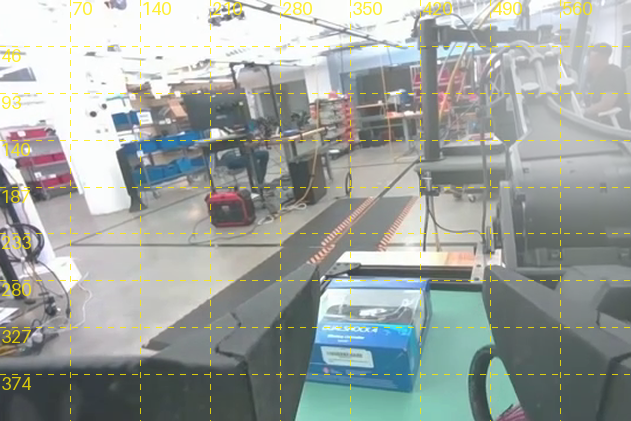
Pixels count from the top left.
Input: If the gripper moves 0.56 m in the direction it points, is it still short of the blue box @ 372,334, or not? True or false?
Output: false
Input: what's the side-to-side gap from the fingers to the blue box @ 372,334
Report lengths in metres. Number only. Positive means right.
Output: -0.007
